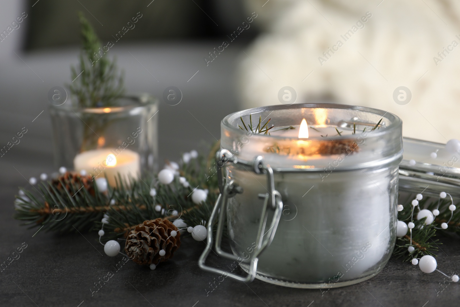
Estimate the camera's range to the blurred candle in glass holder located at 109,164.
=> 54.6 centimetres
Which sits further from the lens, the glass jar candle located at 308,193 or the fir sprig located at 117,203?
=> the fir sprig
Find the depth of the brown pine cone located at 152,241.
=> 40.6 centimetres
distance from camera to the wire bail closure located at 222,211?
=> 38.6 centimetres
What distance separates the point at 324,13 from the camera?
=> 74.6 centimetres
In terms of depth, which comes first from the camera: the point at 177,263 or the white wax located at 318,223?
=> the white wax located at 318,223
